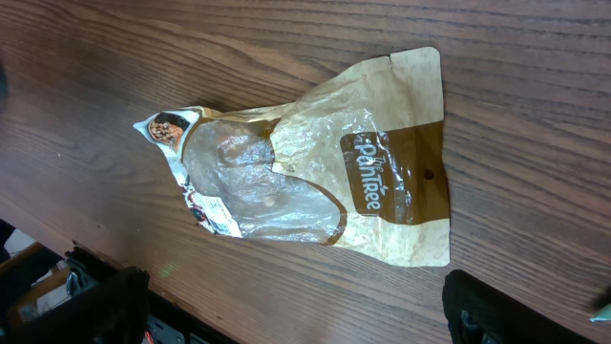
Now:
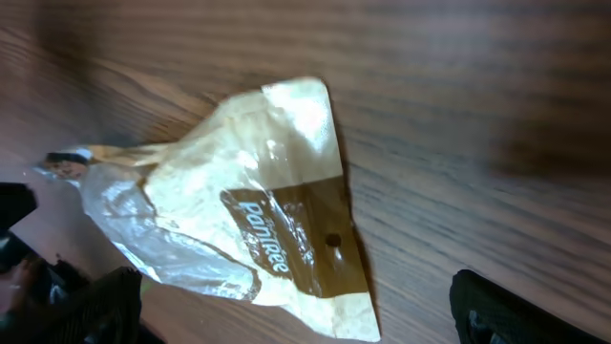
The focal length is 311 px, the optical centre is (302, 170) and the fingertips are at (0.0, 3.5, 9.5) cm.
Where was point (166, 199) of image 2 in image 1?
[289, 145]
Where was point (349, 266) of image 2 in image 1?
[439, 196]
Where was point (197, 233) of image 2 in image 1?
[309, 176]
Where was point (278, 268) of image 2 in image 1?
[370, 206]
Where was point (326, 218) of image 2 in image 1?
[426, 156]
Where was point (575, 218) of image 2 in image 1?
out of view
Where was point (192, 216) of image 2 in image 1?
[309, 159]
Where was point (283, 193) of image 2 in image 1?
[399, 134]
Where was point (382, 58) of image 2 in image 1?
[488, 31]
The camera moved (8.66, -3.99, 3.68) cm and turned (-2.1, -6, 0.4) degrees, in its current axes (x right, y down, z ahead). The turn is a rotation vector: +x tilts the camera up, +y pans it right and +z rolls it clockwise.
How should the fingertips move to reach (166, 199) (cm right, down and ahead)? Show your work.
Same point in image 1: (289, 145)
Lens distortion: small
Without the rotation = (289, 145) rotated by (2.1, 6, -0.4) degrees = (321, 133)
Parallax in x = 321 - 166 = 155 px
Pixels from centre = 321 - 302 = 19 px
Depth = (focal length * move right - pixels from centre * move ahead) / parallax = (311 * 8.66 - 19 * 3.68) / 155 = (2693.26 - 69.92) / 155 = 2623.34 / 155 = 16.9 cm
Right of the camera = (x - centre x) * depth / focal length = (166 - 302) * 16.9 / 311 = -7.4 cm
Down from the camera = (y - centre y) * depth / focal length = (199 - 170) * 16.9 / 311 = 1.6 cm
Offset = (right, down, depth) - fingertips = (-7.4, 1.6, 16.9) - (0.0, 3.5, 9.5) = (-7.4, -1.9, 7.4) cm
Between the fingers? no
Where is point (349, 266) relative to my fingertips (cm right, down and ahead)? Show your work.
Same point in image 1: (439, 196)
Lens distortion: small
Without the rotation = (439, 196) rotated by (2.1, 6, -0.4) degrees = (480, 185)
Parallax in x = 480 - 349 = 131 px
Pixels from centre = 480 - 302 = 178 px
Depth = (focal length * move right - pixels from centre * move ahead) / parallax = (311 * 8.66 - 178 * 3.68) / 131 = (2693.26 - 655.04) / 131 = 2038.22 / 131 = 15.6 cm
Right of the camera = (x - centre x) * depth / focal length = (349 - 302) * 15.6 / 311 = 2.4 cm
Down from the camera = (y - centre y) * depth / focal length = (266 - 170) * 15.6 / 311 = 4.8 cm
Offset = (right, down, depth) - fingertips = (2.4, 4.8, 15.6) - (0.0, 3.5, 9.5) = (2.4, 1.3, 6.1) cm
Between the fingers? no
